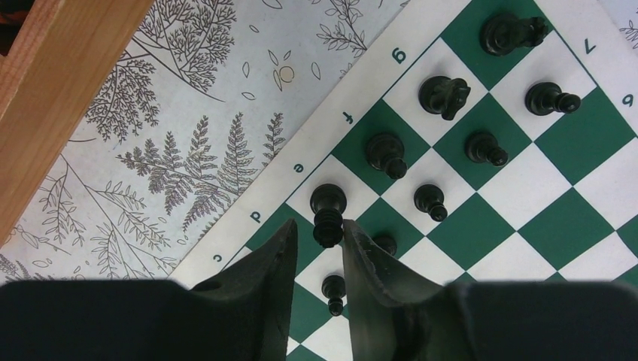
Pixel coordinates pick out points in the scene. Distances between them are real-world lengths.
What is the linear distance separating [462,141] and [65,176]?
8.35 inches

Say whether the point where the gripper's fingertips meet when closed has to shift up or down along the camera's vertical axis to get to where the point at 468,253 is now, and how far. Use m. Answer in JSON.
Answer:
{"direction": "down", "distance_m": 0.023}

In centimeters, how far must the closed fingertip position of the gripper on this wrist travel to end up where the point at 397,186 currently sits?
5.1

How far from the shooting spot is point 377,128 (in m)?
0.163

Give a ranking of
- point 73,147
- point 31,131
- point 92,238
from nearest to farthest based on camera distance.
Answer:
1. point 31,131
2. point 73,147
3. point 92,238

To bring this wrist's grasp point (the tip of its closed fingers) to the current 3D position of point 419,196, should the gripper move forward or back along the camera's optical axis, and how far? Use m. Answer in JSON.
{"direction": "forward", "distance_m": 0.023}

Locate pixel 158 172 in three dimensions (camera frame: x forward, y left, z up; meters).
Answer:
(0.174, 0.088, 0.006)

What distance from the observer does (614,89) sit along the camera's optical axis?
0.156 m

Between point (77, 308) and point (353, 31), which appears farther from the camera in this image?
point (353, 31)

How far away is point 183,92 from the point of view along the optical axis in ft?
0.519

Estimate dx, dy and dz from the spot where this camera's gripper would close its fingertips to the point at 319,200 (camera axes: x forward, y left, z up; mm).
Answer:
(22, 1, 10)

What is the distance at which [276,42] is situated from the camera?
5.90 inches

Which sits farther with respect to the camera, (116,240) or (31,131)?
(116,240)

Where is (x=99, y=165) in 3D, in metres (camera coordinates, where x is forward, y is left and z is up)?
(0.172, 0.119, 0.010)

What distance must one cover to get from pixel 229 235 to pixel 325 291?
65 mm

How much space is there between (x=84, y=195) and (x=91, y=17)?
10.3cm

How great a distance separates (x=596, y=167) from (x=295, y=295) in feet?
0.600

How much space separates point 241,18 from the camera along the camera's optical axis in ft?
0.480

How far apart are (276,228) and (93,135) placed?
4.19 inches

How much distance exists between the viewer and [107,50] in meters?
0.140

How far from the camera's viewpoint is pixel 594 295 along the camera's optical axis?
3.2 centimetres

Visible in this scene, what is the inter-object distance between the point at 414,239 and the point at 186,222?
0.130 metres

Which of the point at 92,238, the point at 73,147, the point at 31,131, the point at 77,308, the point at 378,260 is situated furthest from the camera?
the point at 92,238

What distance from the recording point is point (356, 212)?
0.593ft

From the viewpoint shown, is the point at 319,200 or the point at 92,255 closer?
the point at 319,200

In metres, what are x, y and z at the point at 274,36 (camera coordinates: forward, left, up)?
(0.149, 0.022, 0.068)

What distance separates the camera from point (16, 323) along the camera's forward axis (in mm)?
31
